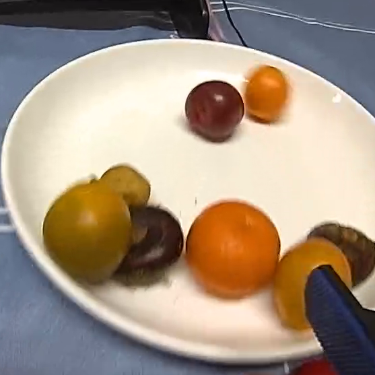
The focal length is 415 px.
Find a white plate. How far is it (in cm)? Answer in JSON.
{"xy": [98, 93], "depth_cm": 29.3}
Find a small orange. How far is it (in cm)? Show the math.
Position in the image: (267, 93)
Edges: (261, 122), (271, 66)
Size in pixels = sqrt((271 - 261)**2 + (122 - 66)**2) = 57 px
Actual size ~ 4.2 cm
Depth = focal length * actual size / size in pixels = 415 * 4.2 / 57 = 30.6 cm
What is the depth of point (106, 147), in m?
0.27
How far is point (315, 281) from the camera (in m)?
0.10
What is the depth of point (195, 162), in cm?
26.8
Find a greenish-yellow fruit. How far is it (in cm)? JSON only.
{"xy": [86, 232], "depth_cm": 16.1}
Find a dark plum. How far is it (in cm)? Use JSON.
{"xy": [214, 110], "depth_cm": 26.4}
